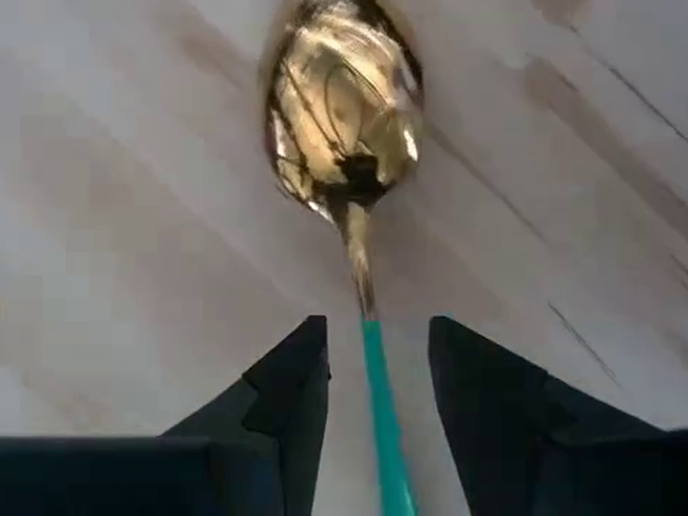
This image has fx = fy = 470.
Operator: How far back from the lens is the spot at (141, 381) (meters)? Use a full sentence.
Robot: Along the camera's viewing axis, the spot at (141, 381) is 0.152m out.
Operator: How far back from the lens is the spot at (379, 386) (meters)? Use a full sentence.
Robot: Along the camera's viewing axis, the spot at (379, 386) is 0.137m out.
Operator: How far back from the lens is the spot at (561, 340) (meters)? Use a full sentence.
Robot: Along the camera's viewing axis, the spot at (561, 340) is 0.134m out.
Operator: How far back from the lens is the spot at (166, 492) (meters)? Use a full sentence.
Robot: Along the camera's viewing axis, the spot at (166, 492) is 0.036m out.
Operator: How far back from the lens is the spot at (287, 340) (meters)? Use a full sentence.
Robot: Along the camera's viewing axis, the spot at (287, 340) is 0.090m out.
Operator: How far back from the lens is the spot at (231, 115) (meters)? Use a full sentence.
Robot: Along the camera's viewing axis, the spot at (231, 115) is 0.133m out.
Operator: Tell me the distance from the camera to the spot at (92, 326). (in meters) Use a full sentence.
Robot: Seen from the camera, the spot at (92, 326) lies at a depth of 0.151m.
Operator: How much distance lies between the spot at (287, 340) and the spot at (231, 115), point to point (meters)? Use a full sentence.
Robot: Between the spot at (287, 340) and the spot at (231, 115), the distance is 0.075m.
